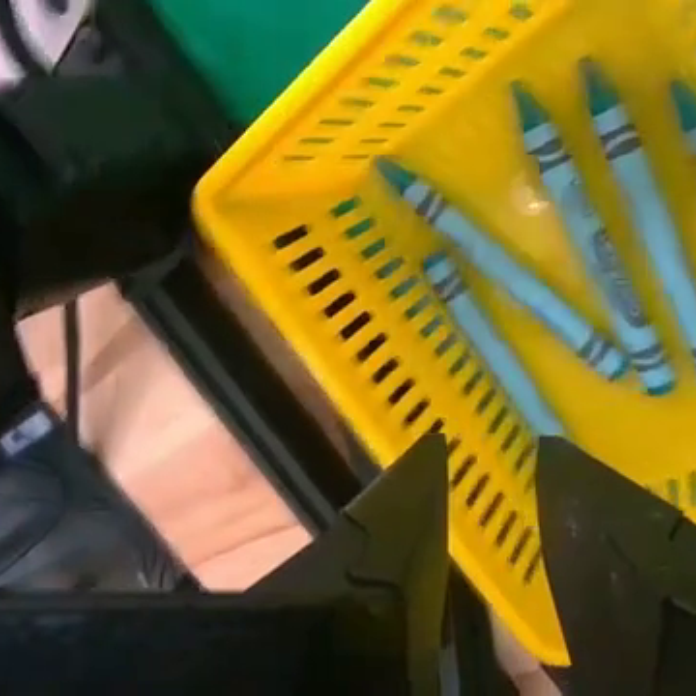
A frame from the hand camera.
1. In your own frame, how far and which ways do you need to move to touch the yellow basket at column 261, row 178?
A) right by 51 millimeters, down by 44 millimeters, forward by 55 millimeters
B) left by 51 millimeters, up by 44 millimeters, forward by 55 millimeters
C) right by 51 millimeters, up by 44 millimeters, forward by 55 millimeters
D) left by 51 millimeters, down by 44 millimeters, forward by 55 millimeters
B
